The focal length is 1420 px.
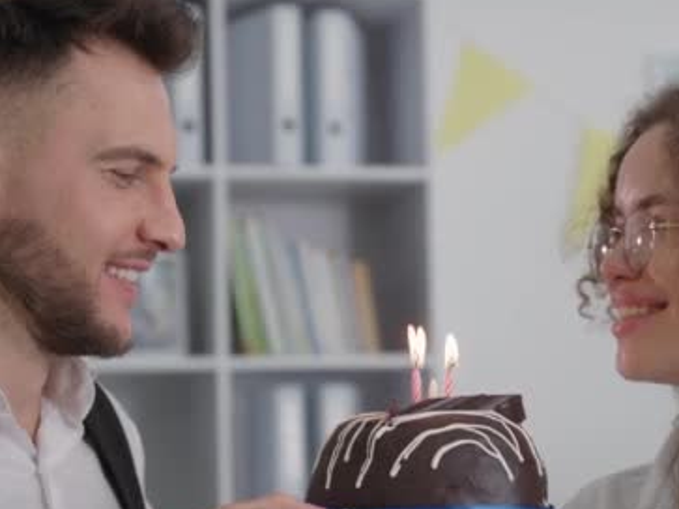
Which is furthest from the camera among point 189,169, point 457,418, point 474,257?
point 474,257

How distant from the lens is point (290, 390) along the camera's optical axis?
3416 mm

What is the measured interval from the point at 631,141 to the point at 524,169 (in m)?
2.08

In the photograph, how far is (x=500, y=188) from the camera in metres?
4.07

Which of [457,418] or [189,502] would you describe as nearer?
[457,418]

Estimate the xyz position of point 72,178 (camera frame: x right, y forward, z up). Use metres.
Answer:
(-0.31, 1.65, 0.09)

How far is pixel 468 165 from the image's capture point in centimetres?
406

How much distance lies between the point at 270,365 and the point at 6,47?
5.64 feet

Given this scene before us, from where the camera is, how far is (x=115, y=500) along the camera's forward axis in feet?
5.78

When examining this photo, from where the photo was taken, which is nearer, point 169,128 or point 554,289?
point 169,128

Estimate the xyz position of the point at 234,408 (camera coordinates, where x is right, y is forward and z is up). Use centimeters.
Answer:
(-27, 368, -40)

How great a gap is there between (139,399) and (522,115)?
137cm

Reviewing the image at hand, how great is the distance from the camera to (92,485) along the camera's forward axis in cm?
175

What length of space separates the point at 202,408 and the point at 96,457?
1.66 m

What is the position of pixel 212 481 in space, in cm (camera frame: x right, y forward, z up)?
(-30, 334, -53)

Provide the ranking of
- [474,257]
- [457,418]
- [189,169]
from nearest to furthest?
1. [457,418]
2. [189,169]
3. [474,257]

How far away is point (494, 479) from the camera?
4.71 feet

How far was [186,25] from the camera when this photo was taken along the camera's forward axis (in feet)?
5.85

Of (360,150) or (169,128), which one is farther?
(360,150)

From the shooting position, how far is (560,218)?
409cm

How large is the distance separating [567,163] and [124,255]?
2610mm

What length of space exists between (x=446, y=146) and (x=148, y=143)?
7.97 feet

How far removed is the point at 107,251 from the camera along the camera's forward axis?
1660 mm
